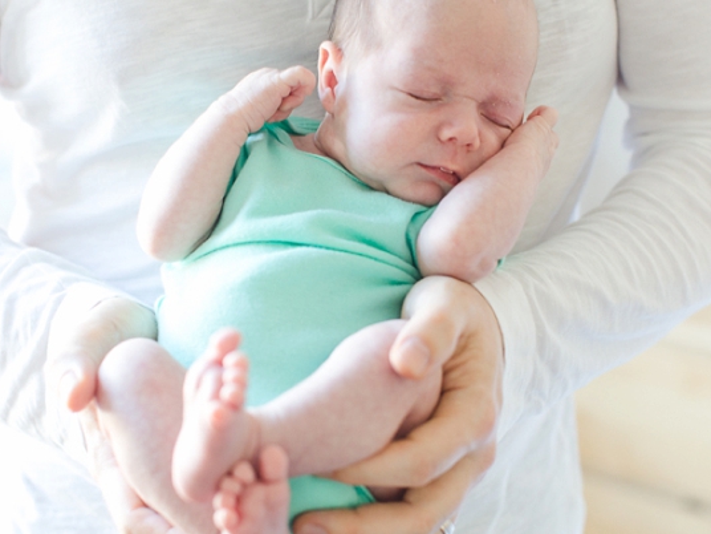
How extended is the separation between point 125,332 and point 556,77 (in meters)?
0.40

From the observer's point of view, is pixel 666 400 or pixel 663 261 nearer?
pixel 663 261

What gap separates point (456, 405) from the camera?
59cm

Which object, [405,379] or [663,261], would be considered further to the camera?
[663,261]

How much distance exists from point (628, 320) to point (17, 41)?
526mm

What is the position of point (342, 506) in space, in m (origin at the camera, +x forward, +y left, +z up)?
(0.60, 0.01, -0.15)

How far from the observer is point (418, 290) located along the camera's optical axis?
65 centimetres

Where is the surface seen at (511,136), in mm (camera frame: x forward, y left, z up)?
(717, -122, 102)

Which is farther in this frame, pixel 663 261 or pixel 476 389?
pixel 663 261

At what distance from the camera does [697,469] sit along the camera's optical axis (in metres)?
1.73

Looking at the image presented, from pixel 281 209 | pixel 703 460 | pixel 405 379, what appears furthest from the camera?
pixel 703 460

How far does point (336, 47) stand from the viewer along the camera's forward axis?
721 millimetres

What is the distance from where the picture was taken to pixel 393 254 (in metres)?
0.69

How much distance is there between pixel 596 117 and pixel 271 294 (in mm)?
359

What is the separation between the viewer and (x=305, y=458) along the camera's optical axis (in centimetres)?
56

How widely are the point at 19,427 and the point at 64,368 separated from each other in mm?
130

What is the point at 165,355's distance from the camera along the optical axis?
608 millimetres

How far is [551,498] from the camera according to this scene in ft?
2.83

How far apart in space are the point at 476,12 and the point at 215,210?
25 cm

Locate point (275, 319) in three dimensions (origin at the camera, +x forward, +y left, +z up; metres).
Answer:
(0.63, 0.05, -0.04)

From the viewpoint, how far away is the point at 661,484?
1.80 meters

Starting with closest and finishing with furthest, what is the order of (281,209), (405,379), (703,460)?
1. (405,379)
2. (281,209)
3. (703,460)

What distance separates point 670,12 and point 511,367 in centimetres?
32
